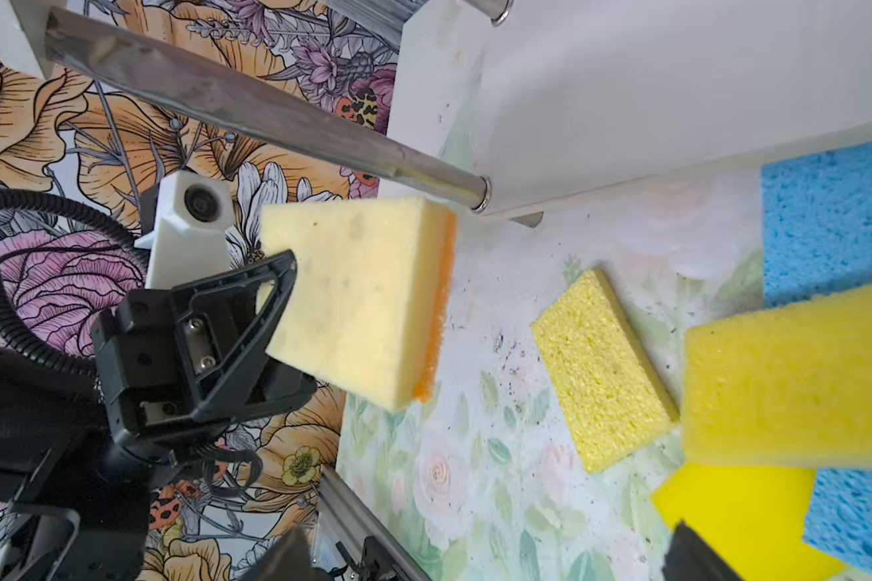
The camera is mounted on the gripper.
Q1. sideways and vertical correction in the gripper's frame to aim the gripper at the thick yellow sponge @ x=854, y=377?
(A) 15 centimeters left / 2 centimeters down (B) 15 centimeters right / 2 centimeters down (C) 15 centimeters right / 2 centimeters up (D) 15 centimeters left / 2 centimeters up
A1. (B) 15 centimeters right / 2 centimeters down

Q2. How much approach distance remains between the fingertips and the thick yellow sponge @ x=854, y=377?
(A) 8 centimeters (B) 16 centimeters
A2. (A) 8 centimeters

